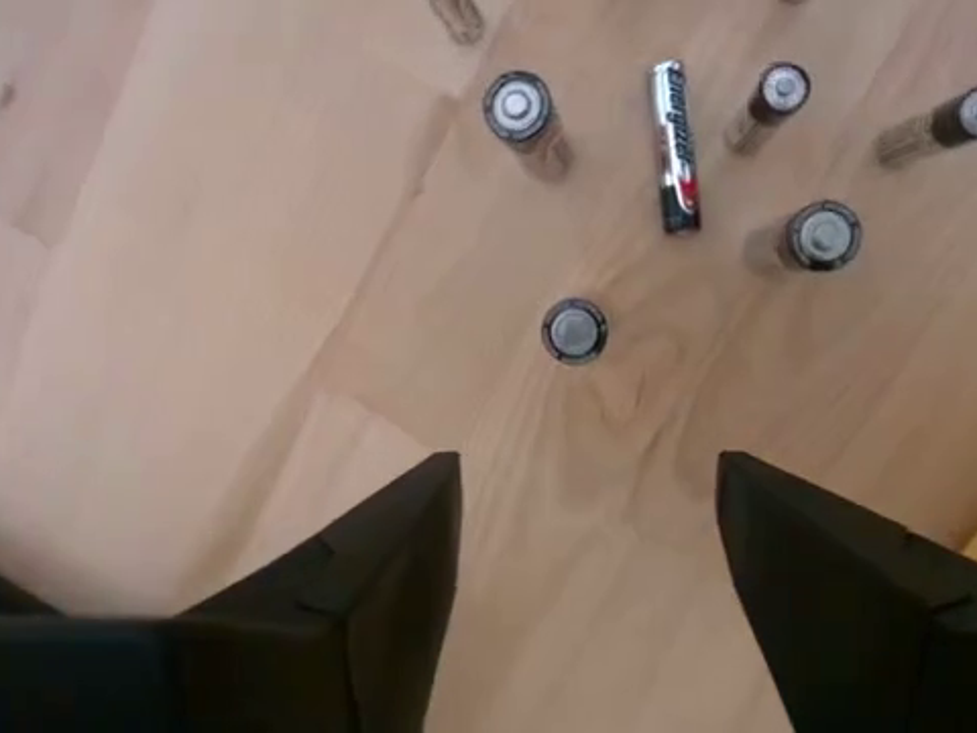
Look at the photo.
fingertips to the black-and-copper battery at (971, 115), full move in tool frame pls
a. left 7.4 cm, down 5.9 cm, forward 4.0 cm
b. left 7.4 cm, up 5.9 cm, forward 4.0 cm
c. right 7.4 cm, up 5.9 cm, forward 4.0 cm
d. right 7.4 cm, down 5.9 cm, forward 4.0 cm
c
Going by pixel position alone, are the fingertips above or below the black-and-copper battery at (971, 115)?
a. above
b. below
b
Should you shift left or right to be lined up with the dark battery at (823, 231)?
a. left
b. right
b
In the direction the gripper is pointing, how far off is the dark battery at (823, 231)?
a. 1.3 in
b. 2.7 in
a
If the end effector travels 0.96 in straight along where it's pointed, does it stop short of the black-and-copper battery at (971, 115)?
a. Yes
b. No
a
